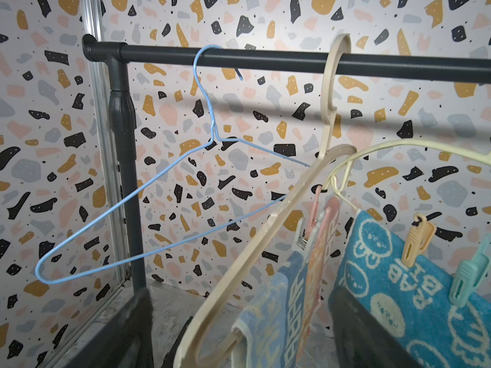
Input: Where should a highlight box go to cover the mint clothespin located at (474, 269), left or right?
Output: Right
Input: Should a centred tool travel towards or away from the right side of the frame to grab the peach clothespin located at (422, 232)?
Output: Towards
